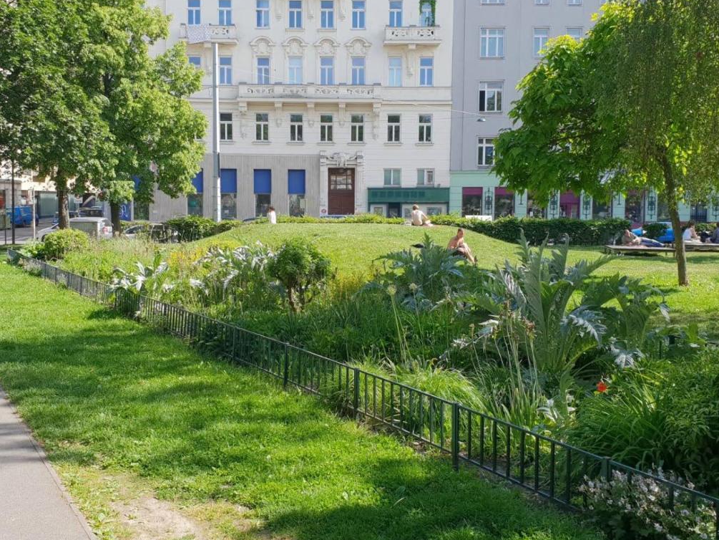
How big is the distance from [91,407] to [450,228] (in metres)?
22.4

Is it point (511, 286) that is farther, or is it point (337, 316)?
point (337, 316)

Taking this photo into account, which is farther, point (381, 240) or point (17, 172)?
point (17, 172)

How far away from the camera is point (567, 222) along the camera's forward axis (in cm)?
3511

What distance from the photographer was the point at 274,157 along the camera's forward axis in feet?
161

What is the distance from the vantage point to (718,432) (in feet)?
15.3

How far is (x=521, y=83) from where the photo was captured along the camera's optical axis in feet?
61.5

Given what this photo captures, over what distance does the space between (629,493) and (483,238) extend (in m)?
24.0

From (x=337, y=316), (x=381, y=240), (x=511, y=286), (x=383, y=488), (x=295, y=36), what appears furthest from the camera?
(x=295, y=36)

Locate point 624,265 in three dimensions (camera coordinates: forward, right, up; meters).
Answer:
(22.29, 7.23, 0.13)

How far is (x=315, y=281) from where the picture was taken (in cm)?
1175

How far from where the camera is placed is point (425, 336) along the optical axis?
29.0ft

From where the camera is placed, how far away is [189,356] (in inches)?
380

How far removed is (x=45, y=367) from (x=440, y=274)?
495 centimetres

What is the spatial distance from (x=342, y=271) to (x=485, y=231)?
64.9ft

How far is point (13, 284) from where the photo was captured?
697 inches

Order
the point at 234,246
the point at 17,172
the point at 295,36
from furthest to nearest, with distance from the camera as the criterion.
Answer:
the point at 295,36 → the point at 17,172 → the point at 234,246

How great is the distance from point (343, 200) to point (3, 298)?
35.1m

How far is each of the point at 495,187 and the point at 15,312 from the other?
38.3 m

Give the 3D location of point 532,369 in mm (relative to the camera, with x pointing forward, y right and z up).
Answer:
(7342, 1557, -898)

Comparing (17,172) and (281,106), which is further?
(281,106)

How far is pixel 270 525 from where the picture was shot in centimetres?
489

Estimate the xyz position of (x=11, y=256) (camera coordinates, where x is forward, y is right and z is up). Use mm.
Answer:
(24139, -10497, 400)
